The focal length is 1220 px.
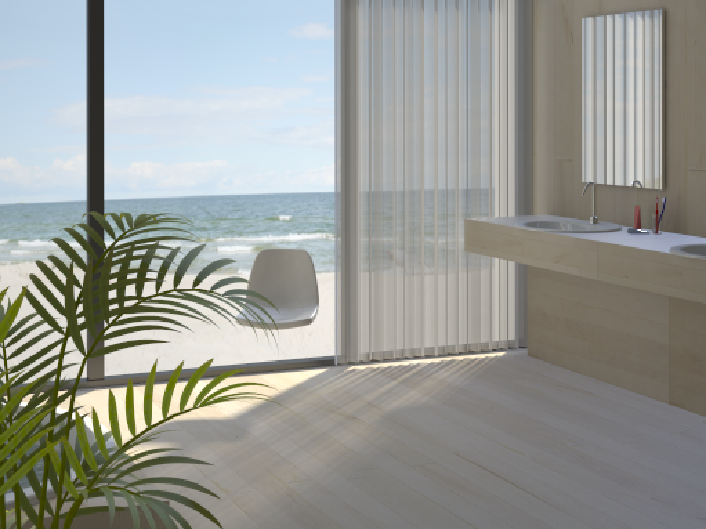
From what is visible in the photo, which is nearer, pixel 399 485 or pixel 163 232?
pixel 399 485

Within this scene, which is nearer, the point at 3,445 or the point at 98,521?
the point at 3,445

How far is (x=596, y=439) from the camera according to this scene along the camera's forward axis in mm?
5219

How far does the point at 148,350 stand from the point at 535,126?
10.6 meters

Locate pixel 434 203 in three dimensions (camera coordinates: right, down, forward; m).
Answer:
(0.44, -0.33, 6.63)

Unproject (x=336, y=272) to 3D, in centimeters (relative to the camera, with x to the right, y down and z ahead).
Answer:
(-9, 4, 644)

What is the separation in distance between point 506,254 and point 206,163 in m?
10.7

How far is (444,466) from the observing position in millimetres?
4842

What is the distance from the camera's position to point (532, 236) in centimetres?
604

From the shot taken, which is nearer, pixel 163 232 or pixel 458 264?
pixel 458 264

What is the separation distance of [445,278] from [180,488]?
2.53 meters

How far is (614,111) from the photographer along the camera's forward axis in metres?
6.20

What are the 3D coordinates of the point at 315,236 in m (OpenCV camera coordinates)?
(-0.51, -0.39, 16.89)

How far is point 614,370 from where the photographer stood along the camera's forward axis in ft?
20.3

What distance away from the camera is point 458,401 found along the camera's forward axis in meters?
5.87

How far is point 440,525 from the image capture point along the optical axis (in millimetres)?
4182

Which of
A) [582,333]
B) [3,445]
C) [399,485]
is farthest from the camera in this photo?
[582,333]

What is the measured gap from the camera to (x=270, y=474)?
4.73m

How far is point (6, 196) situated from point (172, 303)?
14114 millimetres

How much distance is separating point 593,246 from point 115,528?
8.57 ft

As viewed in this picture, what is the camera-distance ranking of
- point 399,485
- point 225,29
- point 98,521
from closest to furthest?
1. point 98,521
2. point 399,485
3. point 225,29

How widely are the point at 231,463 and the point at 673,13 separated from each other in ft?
9.63

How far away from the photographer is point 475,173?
673cm
